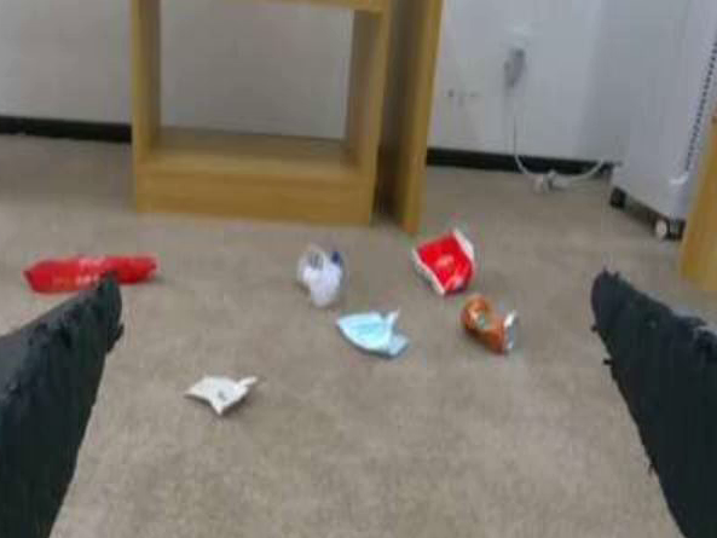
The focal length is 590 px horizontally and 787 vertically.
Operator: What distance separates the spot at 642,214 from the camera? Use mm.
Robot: 1892 millimetres
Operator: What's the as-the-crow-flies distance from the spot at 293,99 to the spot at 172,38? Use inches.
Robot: 16.1 inches
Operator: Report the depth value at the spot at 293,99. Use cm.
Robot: 191.5 centimetres
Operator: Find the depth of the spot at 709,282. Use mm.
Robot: 1385 millimetres
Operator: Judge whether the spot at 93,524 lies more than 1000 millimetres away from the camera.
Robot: No
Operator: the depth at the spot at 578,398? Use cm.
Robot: 92.6 centimetres
